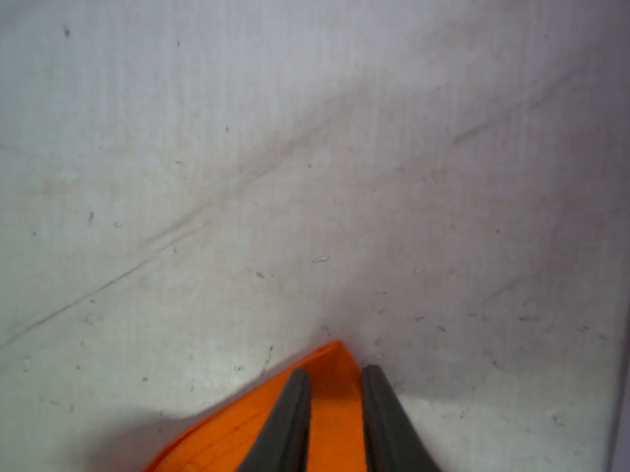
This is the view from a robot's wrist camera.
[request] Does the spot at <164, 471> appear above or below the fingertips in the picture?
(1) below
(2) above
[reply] 1
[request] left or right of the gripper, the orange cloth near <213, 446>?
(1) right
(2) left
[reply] 2
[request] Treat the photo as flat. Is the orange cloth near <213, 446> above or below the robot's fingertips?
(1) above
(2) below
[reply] 2
